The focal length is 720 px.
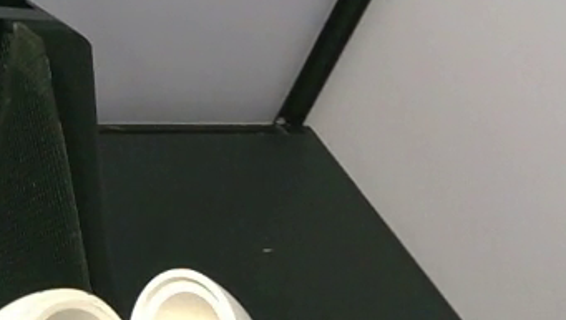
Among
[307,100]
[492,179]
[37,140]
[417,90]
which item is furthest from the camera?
[307,100]

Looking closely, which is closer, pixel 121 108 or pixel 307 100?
pixel 121 108

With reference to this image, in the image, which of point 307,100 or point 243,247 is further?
point 307,100

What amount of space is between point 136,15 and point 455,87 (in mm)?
369

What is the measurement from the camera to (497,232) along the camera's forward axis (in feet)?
2.587

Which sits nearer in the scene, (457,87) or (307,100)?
(457,87)

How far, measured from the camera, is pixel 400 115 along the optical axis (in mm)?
895

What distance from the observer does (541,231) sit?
74.5cm

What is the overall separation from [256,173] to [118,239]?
22.9 centimetres

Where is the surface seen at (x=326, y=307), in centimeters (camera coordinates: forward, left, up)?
(72.5, -4.4, -15.0)

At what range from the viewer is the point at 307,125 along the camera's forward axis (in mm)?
1033

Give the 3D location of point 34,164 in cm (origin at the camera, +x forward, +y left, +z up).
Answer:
(14.5, 5.0, -0.1)

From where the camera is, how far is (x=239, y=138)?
903mm

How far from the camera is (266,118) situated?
1040 mm

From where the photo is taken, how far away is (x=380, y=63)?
36.28 inches

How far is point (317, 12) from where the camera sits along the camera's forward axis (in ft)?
3.101

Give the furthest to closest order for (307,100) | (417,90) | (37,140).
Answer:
(307,100)
(417,90)
(37,140)

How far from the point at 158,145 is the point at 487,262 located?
39.3 centimetres

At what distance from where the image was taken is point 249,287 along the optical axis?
27.58 inches

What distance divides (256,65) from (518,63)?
1.132 feet

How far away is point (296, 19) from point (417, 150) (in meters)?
0.232

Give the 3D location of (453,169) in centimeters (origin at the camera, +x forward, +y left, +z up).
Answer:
(83.4, -19.8, -1.2)

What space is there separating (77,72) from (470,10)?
28.17 inches
